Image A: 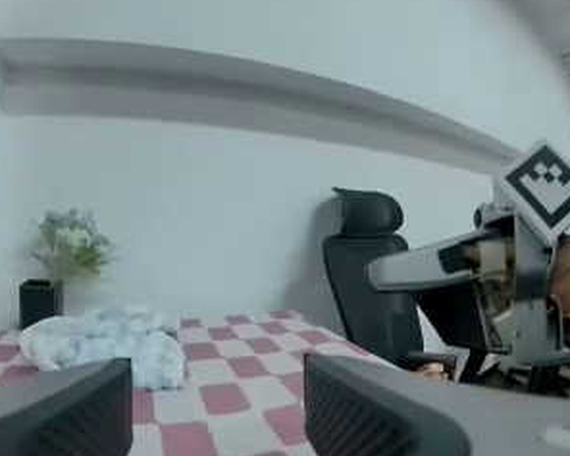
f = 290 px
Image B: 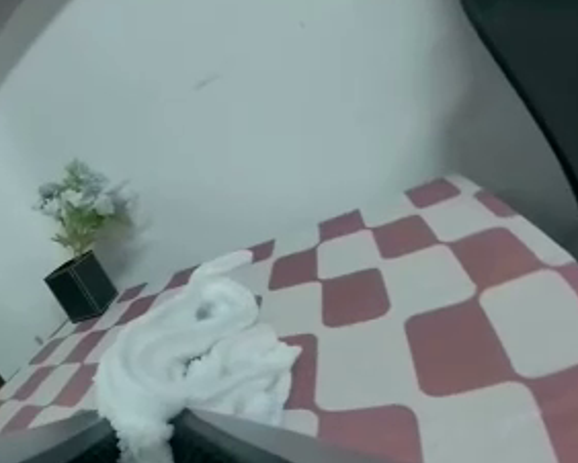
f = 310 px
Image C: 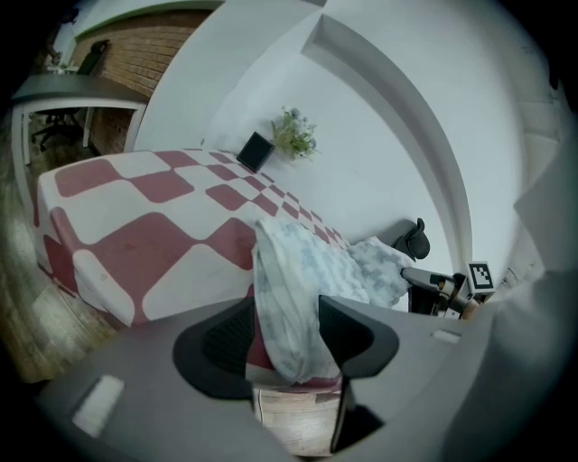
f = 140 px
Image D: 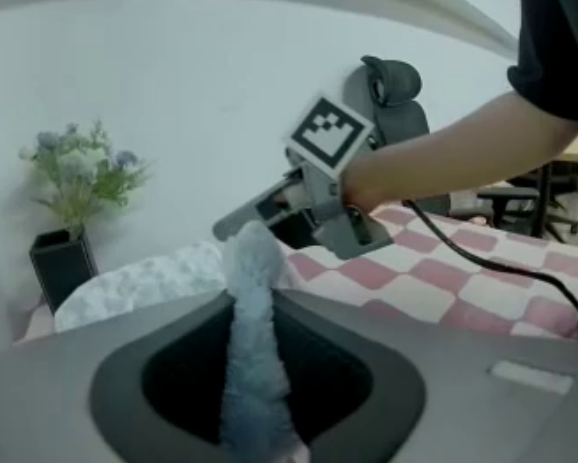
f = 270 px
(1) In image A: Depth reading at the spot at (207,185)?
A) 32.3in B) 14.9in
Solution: A
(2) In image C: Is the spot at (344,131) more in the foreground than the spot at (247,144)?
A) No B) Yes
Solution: A
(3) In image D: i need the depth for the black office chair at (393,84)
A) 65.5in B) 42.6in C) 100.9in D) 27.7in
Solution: D
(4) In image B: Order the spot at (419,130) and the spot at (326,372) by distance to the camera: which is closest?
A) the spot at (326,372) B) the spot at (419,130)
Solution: A
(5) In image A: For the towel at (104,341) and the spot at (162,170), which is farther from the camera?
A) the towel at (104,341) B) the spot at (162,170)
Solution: B
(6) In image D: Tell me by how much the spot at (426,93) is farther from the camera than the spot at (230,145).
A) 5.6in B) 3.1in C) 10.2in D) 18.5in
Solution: D
